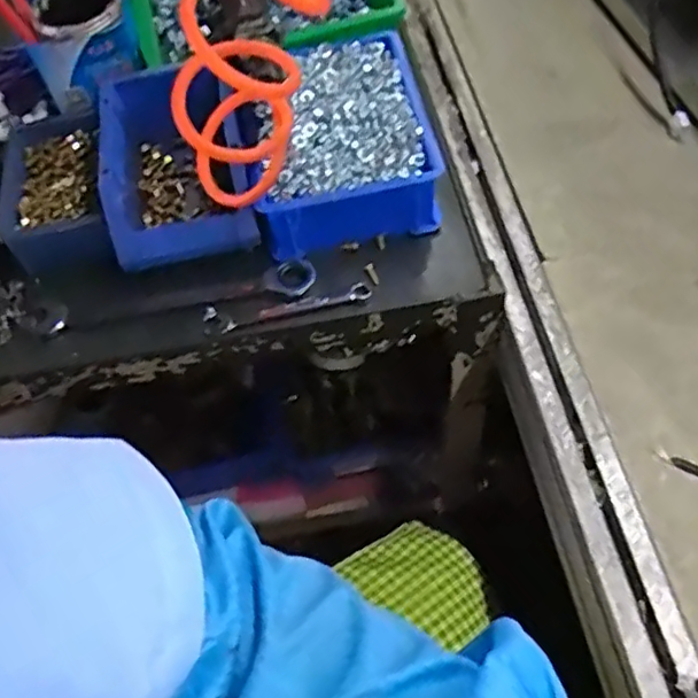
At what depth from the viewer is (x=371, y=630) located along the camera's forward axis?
309 mm

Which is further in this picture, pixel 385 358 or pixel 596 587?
pixel 385 358

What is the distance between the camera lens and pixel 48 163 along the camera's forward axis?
64.3 centimetres

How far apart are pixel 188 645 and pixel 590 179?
0.511 metres

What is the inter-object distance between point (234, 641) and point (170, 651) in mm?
37

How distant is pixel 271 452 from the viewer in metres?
0.915

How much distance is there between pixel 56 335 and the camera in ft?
1.872

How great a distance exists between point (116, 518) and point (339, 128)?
0.386 meters

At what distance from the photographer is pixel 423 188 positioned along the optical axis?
546 mm

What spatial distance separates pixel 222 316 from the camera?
564 millimetres

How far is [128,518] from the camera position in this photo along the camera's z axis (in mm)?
277

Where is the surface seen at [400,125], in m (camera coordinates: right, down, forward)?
(0.040, -0.177, 0.563)

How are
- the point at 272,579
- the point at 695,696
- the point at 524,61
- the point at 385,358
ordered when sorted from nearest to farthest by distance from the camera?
1. the point at 272,579
2. the point at 695,696
3. the point at 524,61
4. the point at 385,358

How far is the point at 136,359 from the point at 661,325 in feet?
1.304

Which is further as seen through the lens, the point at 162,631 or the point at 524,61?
the point at 524,61

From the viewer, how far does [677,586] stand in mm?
433

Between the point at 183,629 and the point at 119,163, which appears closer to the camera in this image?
the point at 183,629

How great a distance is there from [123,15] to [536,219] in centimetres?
41.1

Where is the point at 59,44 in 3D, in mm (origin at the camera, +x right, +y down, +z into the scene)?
(-260, -274, 640)

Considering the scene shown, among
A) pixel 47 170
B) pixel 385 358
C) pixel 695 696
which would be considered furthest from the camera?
pixel 385 358

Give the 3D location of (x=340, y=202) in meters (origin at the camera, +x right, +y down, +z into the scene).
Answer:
(-0.007, -0.111, 0.542)

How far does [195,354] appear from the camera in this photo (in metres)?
0.547

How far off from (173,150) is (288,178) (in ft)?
0.604
